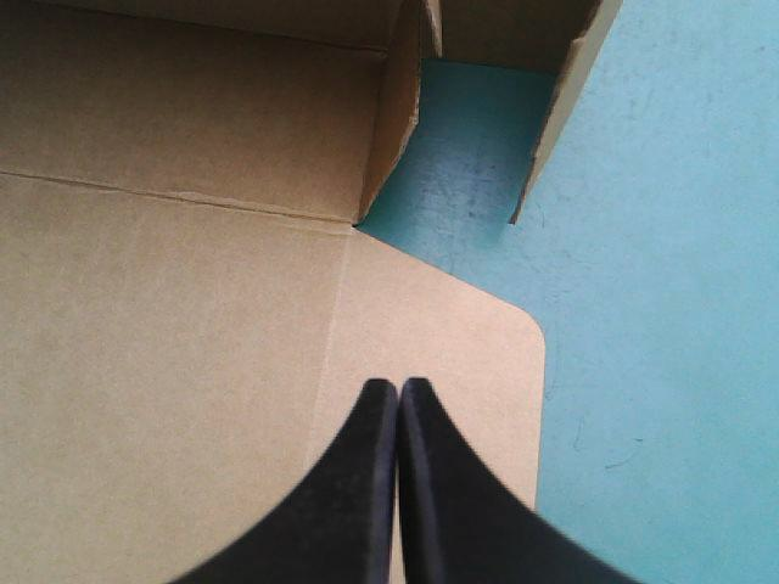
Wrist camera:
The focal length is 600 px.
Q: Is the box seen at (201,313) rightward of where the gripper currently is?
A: no
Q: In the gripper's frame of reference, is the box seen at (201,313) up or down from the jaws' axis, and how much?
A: It's 0.045 m down.
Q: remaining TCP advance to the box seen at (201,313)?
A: Around 0.146 m forward.
